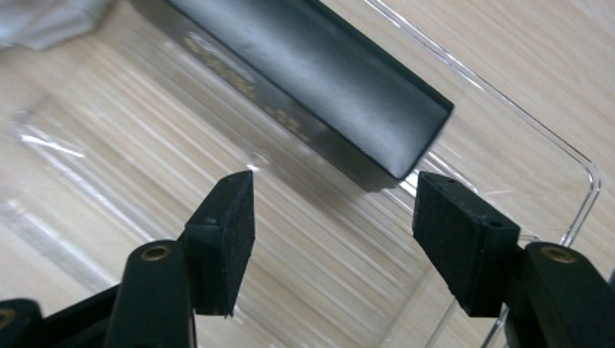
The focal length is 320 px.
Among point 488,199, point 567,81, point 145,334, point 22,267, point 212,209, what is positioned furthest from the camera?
point 567,81

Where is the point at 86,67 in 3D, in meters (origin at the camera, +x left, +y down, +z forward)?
(0.136, -0.066, 0.193)

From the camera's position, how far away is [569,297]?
0.179 feet

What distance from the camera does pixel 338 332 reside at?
0.184m

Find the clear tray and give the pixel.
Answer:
(573,189)

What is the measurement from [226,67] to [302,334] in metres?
0.156

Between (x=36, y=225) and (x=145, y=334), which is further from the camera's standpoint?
(x=36, y=225)

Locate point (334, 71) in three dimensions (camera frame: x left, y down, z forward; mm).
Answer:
(-12, -46, 142)

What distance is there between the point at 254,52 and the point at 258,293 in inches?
5.16

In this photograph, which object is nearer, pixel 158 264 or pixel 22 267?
pixel 158 264

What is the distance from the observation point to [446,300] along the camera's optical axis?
0.636ft

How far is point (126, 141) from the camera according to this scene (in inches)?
7.42

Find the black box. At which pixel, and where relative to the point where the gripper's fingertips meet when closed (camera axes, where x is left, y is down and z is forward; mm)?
[312, 71], offset (6, -52, 29)

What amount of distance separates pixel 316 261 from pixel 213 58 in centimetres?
13.0

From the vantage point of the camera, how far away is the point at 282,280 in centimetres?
18.6

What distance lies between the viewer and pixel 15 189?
0.178 meters

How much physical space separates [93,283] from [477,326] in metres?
0.227

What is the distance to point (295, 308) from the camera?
0.604ft

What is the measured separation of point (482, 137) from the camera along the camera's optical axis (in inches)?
8.41
